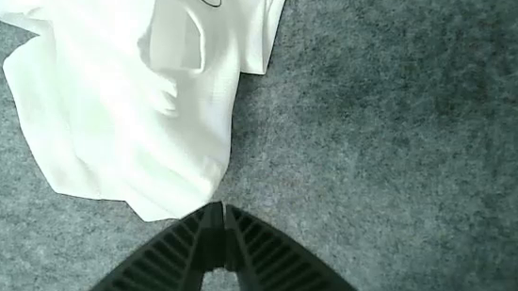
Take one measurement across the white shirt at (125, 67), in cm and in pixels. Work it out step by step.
Real span ≈ 10.5 cm
Edge pixels: (4, 67), (267, 67)
Span in the image = 267 - 4 = 263 px
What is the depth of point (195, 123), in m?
0.17
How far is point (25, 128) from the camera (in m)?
0.16
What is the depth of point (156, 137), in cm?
15.7
